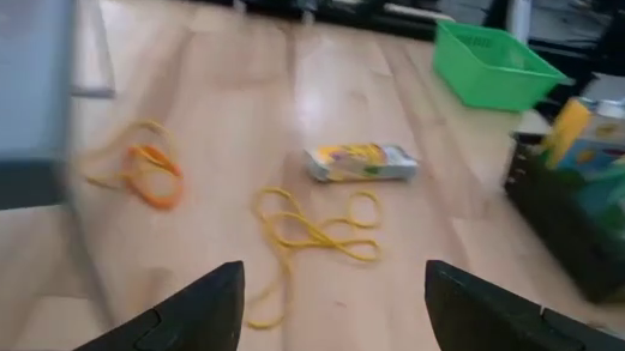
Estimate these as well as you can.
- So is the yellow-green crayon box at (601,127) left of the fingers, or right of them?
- From the hand's current position, the yellow-green crayon box at (601,127) is to the right.
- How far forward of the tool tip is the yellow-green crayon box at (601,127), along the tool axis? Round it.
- The along-axis distance from the fingertips to the yellow-green crayon box at (601,127) works out to 0.19 metres.
